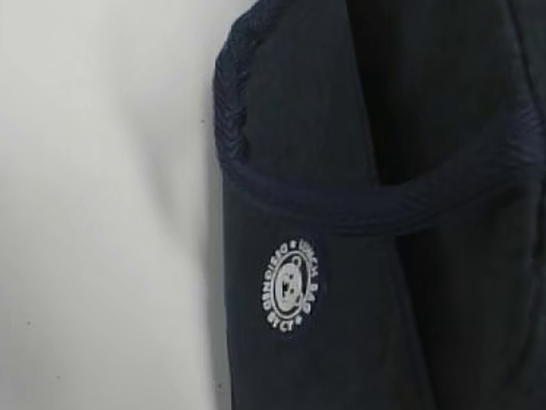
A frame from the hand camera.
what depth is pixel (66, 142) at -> 0.227 m
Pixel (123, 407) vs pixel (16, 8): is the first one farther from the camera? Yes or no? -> No
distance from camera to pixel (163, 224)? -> 0.221 m
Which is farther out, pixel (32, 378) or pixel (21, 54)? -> Pixel (21, 54)
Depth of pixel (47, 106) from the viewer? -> 0.231 m
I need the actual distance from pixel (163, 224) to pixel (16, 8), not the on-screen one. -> 0.092 m
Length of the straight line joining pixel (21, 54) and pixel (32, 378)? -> 0.105 m
